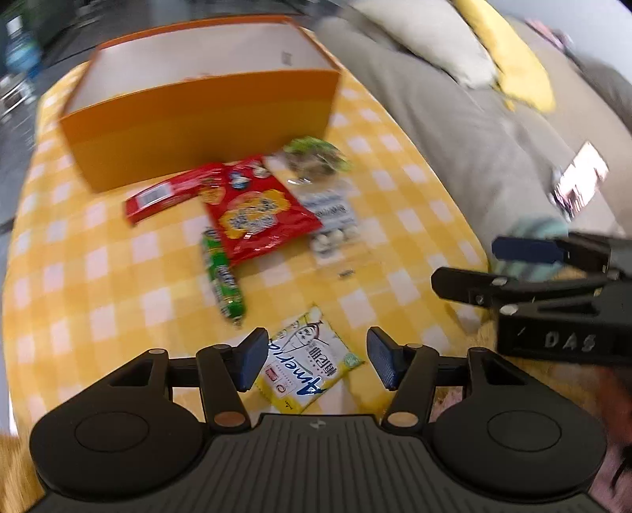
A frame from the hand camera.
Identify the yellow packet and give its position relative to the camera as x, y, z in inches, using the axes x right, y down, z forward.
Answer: [-0.3, 3.1, 9.5]
